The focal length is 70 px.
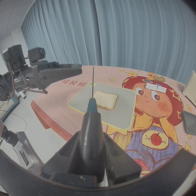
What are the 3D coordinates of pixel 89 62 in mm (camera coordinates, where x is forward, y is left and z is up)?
(1077, 143, 631)

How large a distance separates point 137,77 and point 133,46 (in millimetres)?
650

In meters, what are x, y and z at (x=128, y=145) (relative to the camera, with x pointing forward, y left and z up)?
(0.146, -0.085, -0.127)

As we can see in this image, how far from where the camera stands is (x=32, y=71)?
81 mm

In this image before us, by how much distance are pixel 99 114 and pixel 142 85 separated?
1.187 feet

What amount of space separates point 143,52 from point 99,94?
3.037ft

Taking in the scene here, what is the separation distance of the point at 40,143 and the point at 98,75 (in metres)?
1.396

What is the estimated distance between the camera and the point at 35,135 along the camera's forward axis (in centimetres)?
82.9

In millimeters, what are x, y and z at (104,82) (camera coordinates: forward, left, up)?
(366, -35, 86)

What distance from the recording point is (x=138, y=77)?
0.381m

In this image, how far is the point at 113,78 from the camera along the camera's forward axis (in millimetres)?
393

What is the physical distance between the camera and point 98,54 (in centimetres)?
92.4

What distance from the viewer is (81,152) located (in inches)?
2.09

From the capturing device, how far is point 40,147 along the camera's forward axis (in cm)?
69.8

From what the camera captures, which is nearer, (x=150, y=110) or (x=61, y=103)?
(x=150, y=110)

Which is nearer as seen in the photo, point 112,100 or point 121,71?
point 112,100

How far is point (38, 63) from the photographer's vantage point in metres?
0.089

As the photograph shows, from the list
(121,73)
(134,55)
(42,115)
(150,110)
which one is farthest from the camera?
(134,55)

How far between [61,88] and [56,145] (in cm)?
92.9

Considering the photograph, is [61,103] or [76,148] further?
[61,103]

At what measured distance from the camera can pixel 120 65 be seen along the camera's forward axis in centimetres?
95.6

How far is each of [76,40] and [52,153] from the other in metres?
1.823

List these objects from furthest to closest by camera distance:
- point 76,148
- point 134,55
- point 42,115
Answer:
point 134,55
point 42,115
point 76,148
